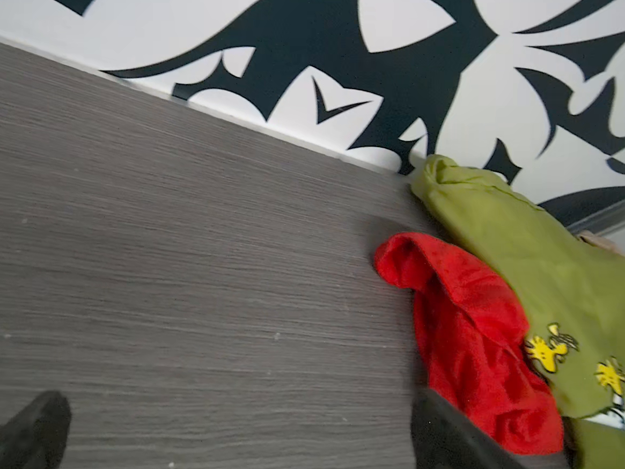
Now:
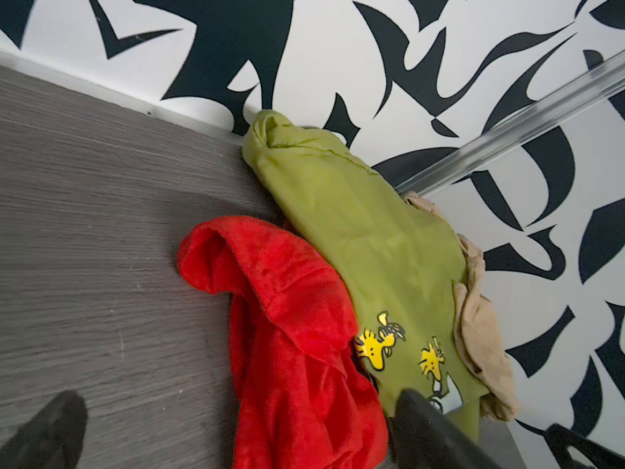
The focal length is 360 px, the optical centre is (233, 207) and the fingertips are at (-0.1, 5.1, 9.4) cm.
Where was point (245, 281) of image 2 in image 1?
[430, 276]
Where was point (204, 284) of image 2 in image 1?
[395, 279]
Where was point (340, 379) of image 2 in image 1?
[513, 362]
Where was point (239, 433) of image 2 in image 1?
[430, 380]
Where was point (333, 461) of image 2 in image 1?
[511, 410]
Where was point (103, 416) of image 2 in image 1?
[340, 345]
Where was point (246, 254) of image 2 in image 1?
[432, 257]
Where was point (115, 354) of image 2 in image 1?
[343, 312]
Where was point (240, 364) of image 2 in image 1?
[424, 341]
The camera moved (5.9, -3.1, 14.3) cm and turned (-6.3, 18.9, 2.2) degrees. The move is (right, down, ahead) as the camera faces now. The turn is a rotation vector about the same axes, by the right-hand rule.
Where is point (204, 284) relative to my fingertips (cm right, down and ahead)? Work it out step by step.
Match in image 1: (395, 279)
Lens distortion: small
Corrected for the turn = (395, 279) rotated by (6.3, -18.9, -2.2) degrees = (267, 230)
Shift in x = 267 - 204 = 63 px
Pixels from centre = 267 - 233 = 34 px
Depth = (focal length * move right - pixels from centre * move ahead) / shift = (360 * 5.9 - 34 * 14.3) / 63 = (2124 - 486.2) / 63 = 1637.8 / 63 = 26.0 cm
Right of the camera ~ -2.1 cm
Down from the camera ~ 5.1 cm
From the fingertips = (right, down, depth) - fingertips = (-2.1, 5.1, 26.0) - (-0.1, 5.1, 9.4) = (-2.0, 0.0, 16.6) cm
Would closing now pinch that exact spot? no
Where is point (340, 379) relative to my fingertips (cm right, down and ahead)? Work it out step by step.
Match in image 1: (513, 362)
Lens distortion: small
Corrected for the turn = (513, 362) rotated by (6.3, -18.9, -2.2) degrees = (355, 289)
Shift in y = 289 - 379 = -90 px
Pixels from centre = 289 - 207 = 82 px
Depth = (focal length * move down - pixels from centre * move ahead) / shift = (360 * (-3.1) - 82 * 14.3) / (-90) = (-1116 - 1172.6) / (-90) = -2288.6 / (-90) = 25.4 cm
Right of the camera ~ 7.5 cm
Down from the camera ~ 11.3 cm
From the fingertips = (right, down, depth) - fingertips = (7.5, 11.3, 25.4) - (-0.1, 5.1, 9.4) = (7.6, 6.2, 16.0) cm
Would closing now pinch that exact spot? no
